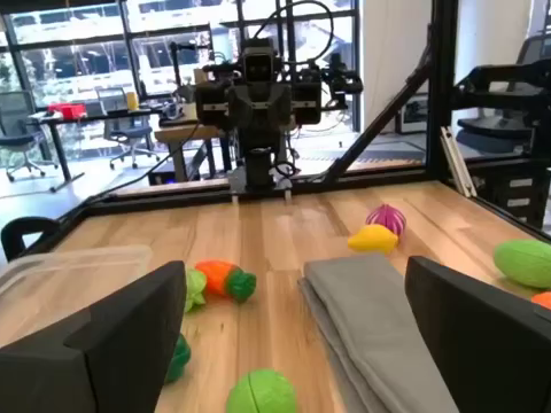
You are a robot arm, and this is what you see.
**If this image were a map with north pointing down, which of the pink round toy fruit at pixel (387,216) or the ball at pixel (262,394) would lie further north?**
The ball

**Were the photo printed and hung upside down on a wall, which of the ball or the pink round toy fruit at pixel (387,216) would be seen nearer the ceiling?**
The ball

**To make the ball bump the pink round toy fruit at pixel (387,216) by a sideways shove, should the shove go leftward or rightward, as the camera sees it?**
Rightward

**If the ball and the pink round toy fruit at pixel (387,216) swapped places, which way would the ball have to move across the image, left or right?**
Right

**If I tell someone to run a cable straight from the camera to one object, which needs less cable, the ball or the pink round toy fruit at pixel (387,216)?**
The ball

